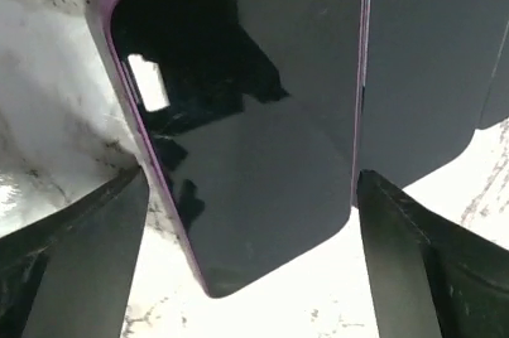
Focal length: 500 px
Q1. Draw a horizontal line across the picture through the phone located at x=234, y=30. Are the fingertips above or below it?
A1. Below.

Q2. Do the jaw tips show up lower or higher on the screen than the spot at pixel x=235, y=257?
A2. Higher.

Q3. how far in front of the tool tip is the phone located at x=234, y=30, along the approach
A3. 0.7 inches.

